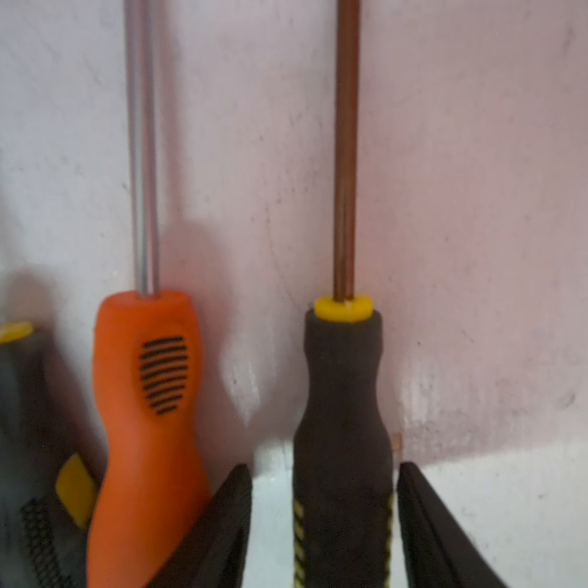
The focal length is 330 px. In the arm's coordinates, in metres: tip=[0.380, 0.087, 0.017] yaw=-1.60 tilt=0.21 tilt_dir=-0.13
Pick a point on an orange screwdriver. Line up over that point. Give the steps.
Orange screwdriver: pixel (148, 407)
Where the gripper would land: (334, 481)
Offset right in the image: about -0.041 m
Offset up in the image: about 0.032 m
Image right, in the arm's axes = (cos(yaw), sin(yaw)) = (cos(-1.60), sin(-1.60)) = (-0.029, -1.000)
Image up, in the arm's axes = (-sin(yaw), cos(yaw)) = (1.000, -0.029)
Move = offset right * image right + offset up * image up = -0.041 * (-0.029, -1.000) + 0.032 * (1.000, -0.029) = (0.033, 0.040) m
Goal = tip + move = (0.380, 0.087) + (0.033, 0.040) = (0.413, 0.127) m
Distance to move = sqrt(0.033^2 + 0.040^2) = 0.052 m
Lined up already (within 0.02 m)? 0.052 >= 0.02, so no
